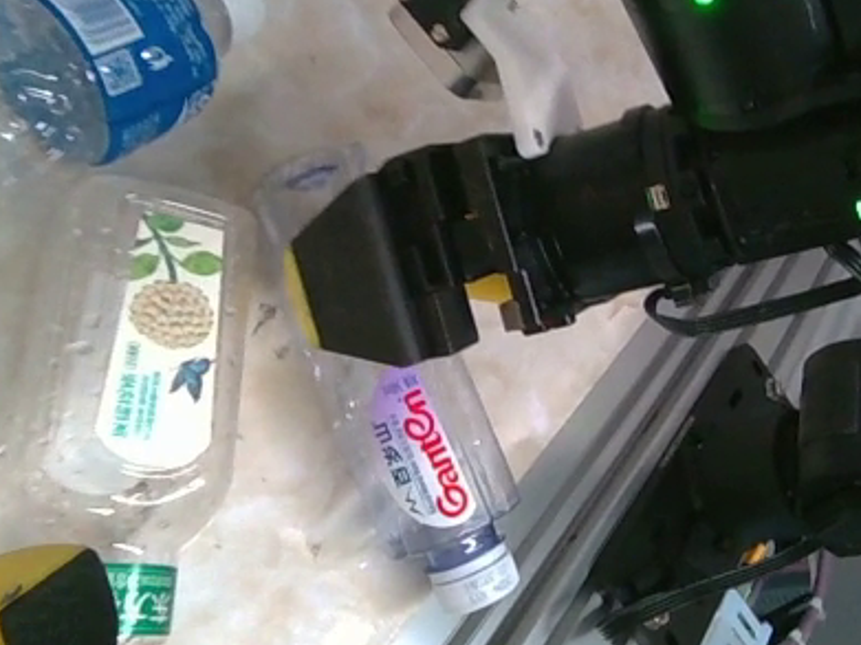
If this photo were flipped upside down, would the green-label bottle at <153, 351> appear above the purple-label bottle at <428, 483>?
=> no
If the green-label bottle at <153, 351> is pushed straight away from the purple-label bottle at <428, 483>, which way does the green-label bottle at <153, 351> slide in the image, right or left?
=> left
Moving sideways at a steady speed, the green-label bottle at <153, 351> would exit the picture slowest by heading which way, left or right?
=> right
